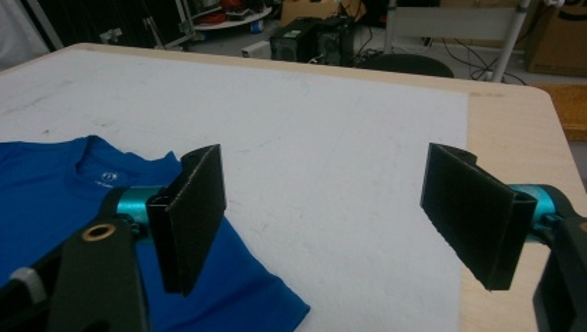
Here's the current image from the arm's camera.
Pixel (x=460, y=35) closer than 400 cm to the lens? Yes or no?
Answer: yes
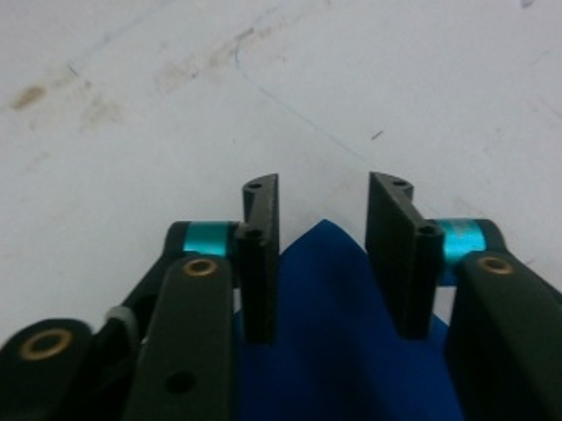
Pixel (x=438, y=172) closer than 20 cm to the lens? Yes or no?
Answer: yes
